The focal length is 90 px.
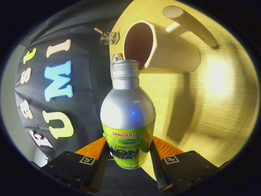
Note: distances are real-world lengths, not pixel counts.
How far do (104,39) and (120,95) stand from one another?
0.535 metres

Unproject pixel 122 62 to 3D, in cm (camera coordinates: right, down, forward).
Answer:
(-0.8, -4.0, 7.9)

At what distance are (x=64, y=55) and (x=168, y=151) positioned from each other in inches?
36.63

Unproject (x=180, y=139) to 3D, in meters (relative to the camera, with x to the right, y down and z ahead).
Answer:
(0.119, 0.110, 0.164)

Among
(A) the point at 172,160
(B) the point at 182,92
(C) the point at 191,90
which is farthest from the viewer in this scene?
(B) the point at 182,92

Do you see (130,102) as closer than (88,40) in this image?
Yes

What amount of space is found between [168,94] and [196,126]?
10.2cm

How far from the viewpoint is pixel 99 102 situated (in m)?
0.682

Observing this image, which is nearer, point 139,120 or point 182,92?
point 139,120

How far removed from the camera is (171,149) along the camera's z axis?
3.38 inches

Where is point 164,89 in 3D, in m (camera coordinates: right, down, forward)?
(0.080, -0.024, 0.203)

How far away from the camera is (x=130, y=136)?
0.267 feet

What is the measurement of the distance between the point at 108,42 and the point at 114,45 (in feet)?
0.232

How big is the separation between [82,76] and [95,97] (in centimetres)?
22.3

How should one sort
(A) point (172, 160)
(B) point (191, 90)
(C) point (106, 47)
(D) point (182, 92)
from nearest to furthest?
(A) point (172, 160), (B) point (191, 90), (D) point (182, 92), (C) point (106, 47)

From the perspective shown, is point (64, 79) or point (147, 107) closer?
point (147, 107)

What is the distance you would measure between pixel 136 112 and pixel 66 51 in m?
0.888

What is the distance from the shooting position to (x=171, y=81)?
178 millimetres

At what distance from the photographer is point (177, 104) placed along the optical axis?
170 mm

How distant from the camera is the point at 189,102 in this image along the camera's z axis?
0.463ft

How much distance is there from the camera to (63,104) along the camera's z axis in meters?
0.579

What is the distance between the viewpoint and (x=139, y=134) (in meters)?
0.083

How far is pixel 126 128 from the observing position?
0.256 feet
